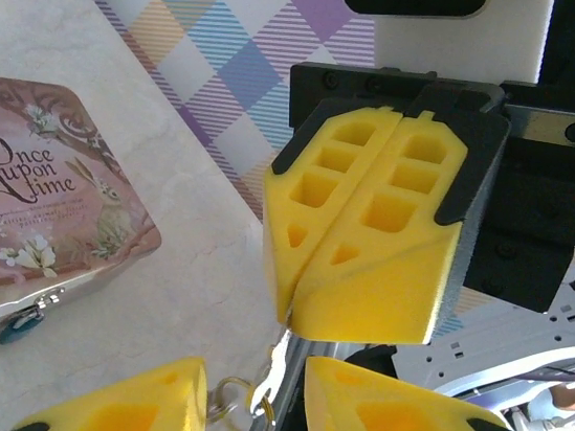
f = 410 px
- how much to nudge the hand left or right for the padlock
[meters] Answer in a sentence.
- The arm's lateral step to align the jaws with the padlock is 0.160 meters to the left.
- With respect to the gripper, is the pink tin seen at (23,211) located on the left or on the right? Answer in a sentence.
- In this image, the pink tin sits on the gripper's left.
- tcp to the pink tin along the approach axis, how far
[meters] Answer in a sentence.
- Measured along the approach axis, the fingertips are short of the pink tin by 0.187 meters.
